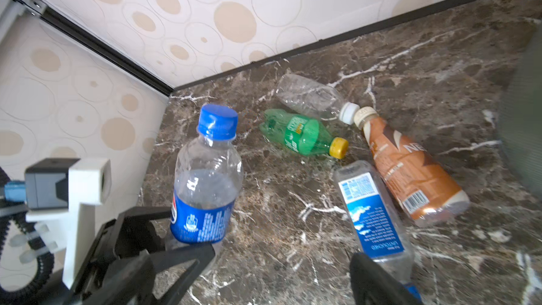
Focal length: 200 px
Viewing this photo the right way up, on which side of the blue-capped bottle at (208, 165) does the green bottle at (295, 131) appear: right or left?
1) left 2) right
2) right
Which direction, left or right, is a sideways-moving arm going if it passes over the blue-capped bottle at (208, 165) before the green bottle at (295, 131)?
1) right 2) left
1) right
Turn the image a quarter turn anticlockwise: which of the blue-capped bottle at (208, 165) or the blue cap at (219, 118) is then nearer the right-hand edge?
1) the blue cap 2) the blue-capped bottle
2) the blue-capped bottle
